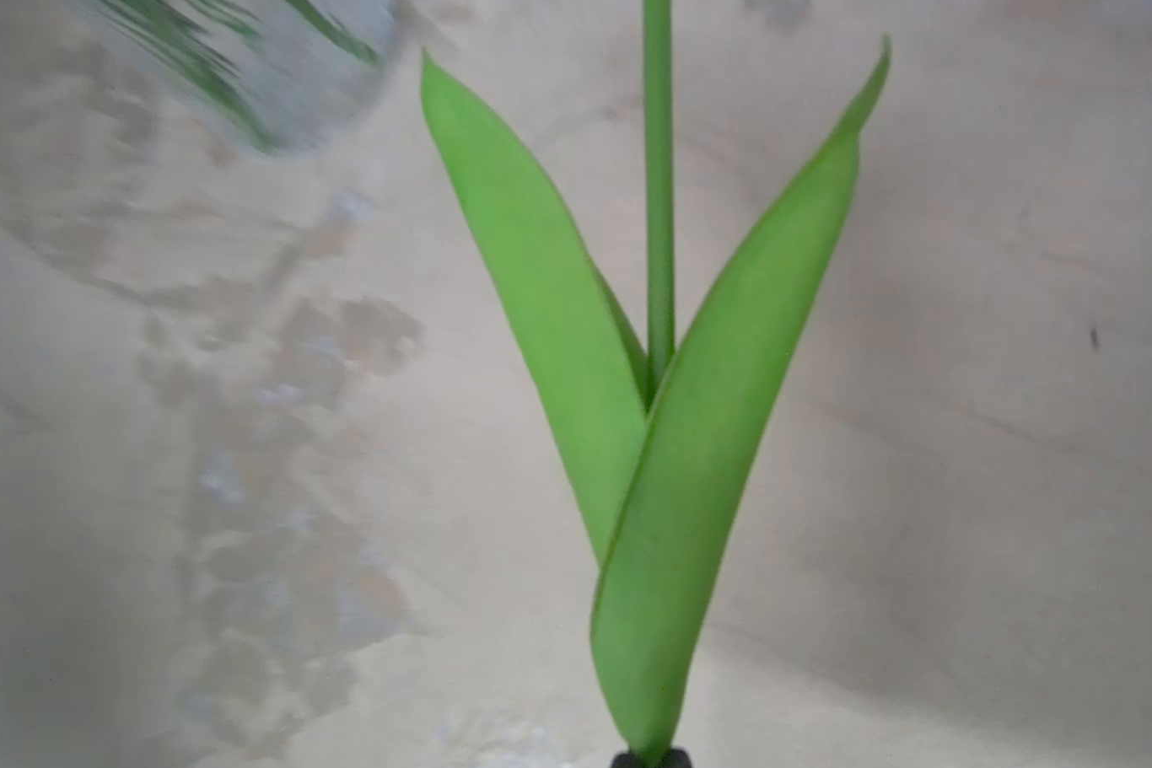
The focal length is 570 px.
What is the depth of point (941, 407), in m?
0.150
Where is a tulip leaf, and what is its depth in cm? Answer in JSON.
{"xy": [721, 383], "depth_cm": 8.4}
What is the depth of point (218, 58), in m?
0.189
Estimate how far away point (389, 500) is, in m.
0.186
